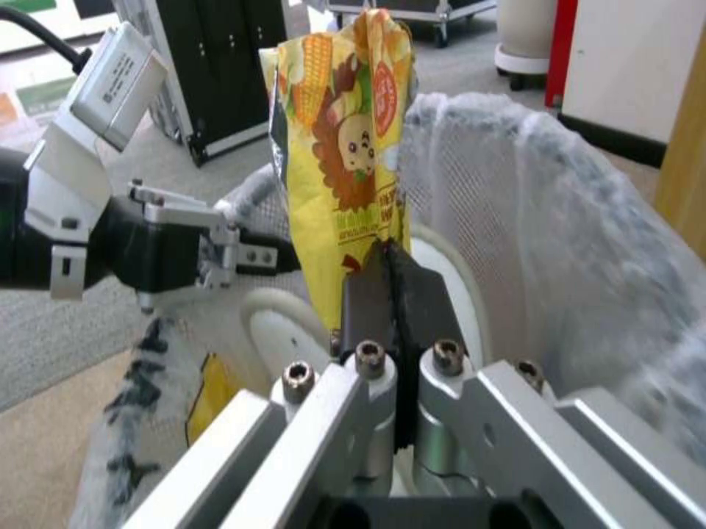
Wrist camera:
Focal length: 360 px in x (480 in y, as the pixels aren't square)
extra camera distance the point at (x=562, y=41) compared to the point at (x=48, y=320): 17.4 inches.
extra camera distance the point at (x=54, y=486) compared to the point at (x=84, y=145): 13.2 inches.
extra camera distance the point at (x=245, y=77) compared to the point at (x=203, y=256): 41.9 inches.
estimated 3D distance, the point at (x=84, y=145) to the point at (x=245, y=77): 47.7 inches.
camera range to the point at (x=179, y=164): 49.1 inches.
